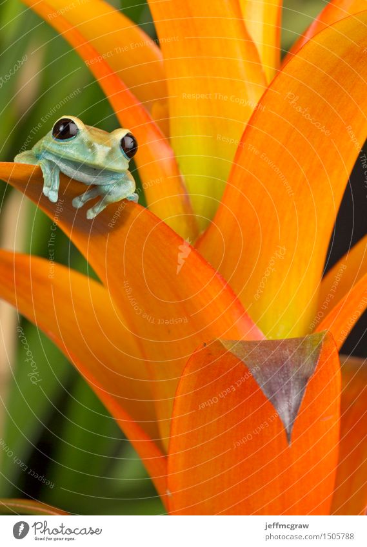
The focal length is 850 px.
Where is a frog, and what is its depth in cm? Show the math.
Position in the image: (85, 162)
Edges: (18, 154), (133, 177)
Span in pixels = √((133 − 18)² + (177 − 154)²) = 117 px
True span ≈ 2.5 cm
Distance = focal length × true span ÷ span in pixels = 850 × 2.5 ÷ 117 = 18.2 cm
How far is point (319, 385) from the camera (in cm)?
17.3
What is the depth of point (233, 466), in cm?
18.1
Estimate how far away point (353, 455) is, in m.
0.20
